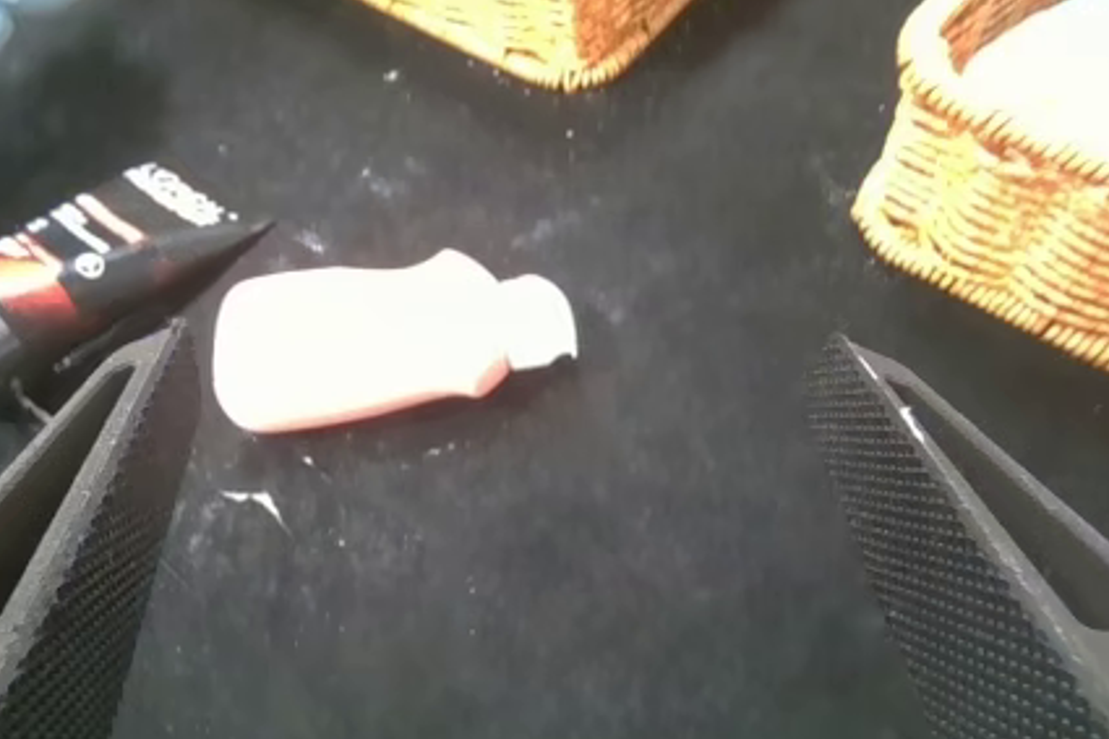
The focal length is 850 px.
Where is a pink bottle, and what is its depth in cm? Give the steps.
Pixel: (382, 338)
Endpoints: (382, 270), (400, 407)
Span in the image = √((400 - 382)² + (407 - 270)²) = 138 px
Real span ≈ 4.7 cm
Distance from the camera = focal length · real span / span in the image = 850 · 4.7 / 138 = 28.9 cm
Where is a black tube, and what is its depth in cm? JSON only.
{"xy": [69, 288], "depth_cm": 30.5}
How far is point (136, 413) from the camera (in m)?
0.107
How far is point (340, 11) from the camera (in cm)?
38.9
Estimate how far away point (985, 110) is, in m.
0.205
